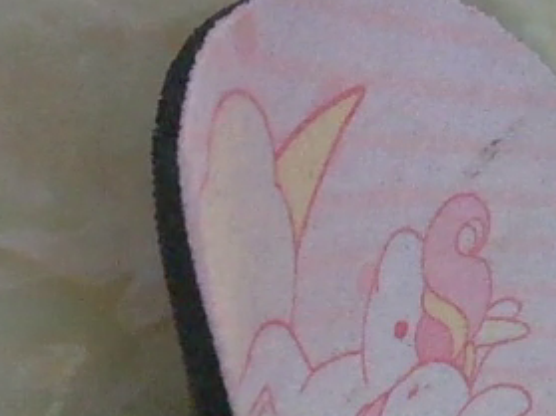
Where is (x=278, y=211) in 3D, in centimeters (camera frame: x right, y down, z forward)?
(0.0, 0.1, 13.2)

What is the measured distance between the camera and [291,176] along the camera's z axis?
132 mm

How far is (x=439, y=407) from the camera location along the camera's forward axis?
15.2 centimetres

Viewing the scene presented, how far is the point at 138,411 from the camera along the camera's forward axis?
0.14 metres

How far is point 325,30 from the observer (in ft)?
0.43

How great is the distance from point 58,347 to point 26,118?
1.57 inches

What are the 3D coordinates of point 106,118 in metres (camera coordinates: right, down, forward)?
(-0.029, -0.015, 0.130)

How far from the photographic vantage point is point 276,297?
5.30 inches

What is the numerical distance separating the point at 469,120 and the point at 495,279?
0.100 feet

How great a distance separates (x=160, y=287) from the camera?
0.450ft

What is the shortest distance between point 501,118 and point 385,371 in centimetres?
5.0

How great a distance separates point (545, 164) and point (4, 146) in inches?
3.83

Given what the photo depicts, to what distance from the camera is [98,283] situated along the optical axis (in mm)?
134

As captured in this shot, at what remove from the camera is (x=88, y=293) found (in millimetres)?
133

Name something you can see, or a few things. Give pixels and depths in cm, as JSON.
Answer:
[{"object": "pink cartoon coaster", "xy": [435, 329], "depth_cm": 14.8}]

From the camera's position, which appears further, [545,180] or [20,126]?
[545,180]
